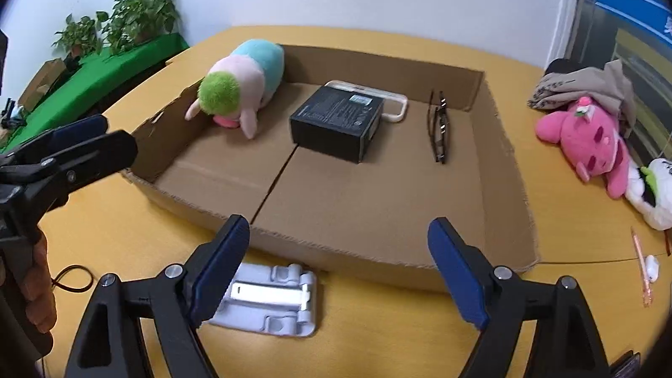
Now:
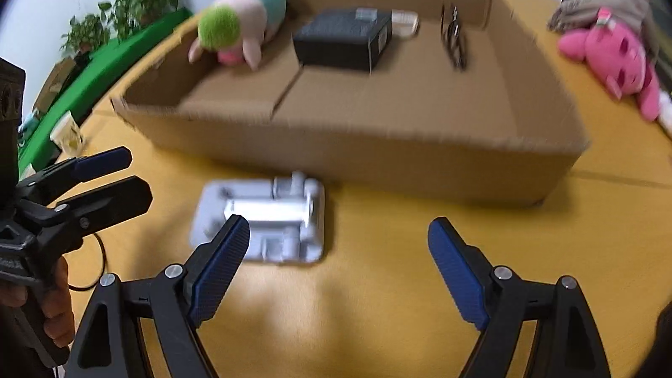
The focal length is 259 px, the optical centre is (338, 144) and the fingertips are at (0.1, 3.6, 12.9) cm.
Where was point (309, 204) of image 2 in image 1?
[306, 294]
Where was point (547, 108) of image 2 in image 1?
[512, 219]
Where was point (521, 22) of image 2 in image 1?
[503, 124]
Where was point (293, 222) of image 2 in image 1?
[291, 306]
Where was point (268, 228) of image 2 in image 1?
[269, 307]
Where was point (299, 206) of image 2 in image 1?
[297, 294]
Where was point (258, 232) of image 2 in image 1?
[260, 309]
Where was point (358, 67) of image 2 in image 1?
[348, 157]
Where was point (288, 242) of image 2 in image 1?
[287, 321]
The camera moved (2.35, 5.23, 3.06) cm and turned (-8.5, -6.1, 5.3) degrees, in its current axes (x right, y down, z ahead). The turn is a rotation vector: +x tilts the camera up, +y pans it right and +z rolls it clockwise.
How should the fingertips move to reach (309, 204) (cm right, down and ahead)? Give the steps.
Match in image 1: (306, 294)
Lens distortion: too large to triangulate
Depth by eye ≈ 17.0 cm
Right of the camera = (x − centre x) × depth ÷ focal length = (309 − 338) × 17.0 ÷ 259 = -1.9 cm
Down from the camera = (y − centre y) × depth ÷ focal length = (204 − 144) × 17.0 ÷ 259 = 3.9 cm
From the fingertips = (right, down, depth) − fingertips = (-1.9, 3.9, 17.0) − (0.1, 3.6, 12.9) = (-2.0, 0.3, 4.1) cm
If I closed now, would that point be between the fingertips? no
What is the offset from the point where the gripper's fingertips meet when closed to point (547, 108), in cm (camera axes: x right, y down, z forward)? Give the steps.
Match in image 1: (512, 219)
Lens distortion: too large to triangulate
Depth by eye ≈ 15.4 cm
Right of the camera ≈ 16.6 cm
Down from the camera ≈ -2.9 cm
From the fingertips = (right, down, depth) − fingertips = (16.6, -2.9, 15.4) − (0.1, 3.6, 12.9) = (16.5, -6.5, 2.5) cm
If I closed now, would that point be between the fingertips? no
